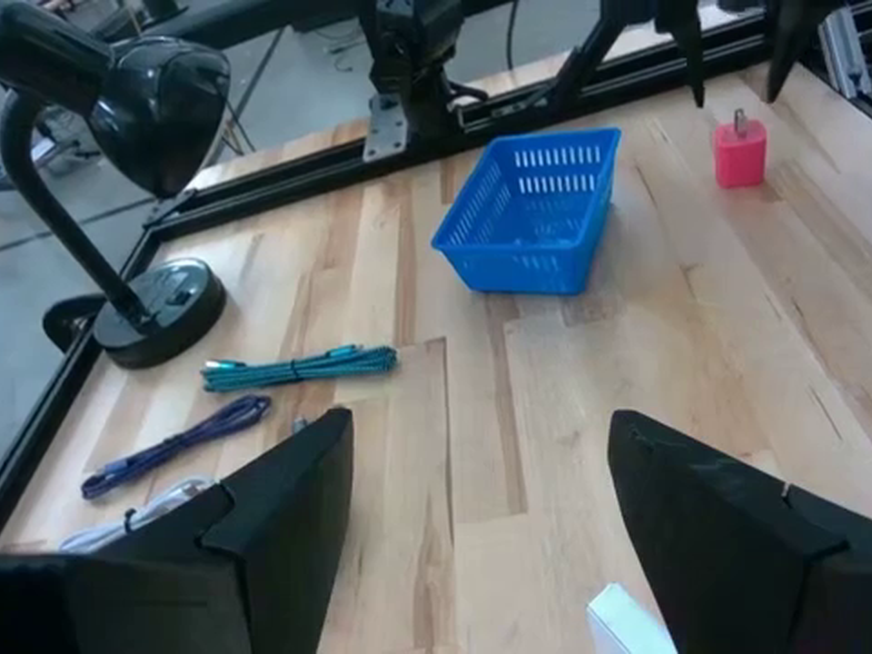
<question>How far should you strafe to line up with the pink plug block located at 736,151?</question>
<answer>Right 21.7 cm</answer>
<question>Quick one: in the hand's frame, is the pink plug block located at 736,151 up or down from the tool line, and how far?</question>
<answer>Up 3.3 cm</answer>
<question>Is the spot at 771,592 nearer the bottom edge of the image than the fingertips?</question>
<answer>Yes</answer>
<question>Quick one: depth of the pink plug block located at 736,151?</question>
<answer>43.7 cm</answer>
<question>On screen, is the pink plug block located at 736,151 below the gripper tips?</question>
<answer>No</answer>
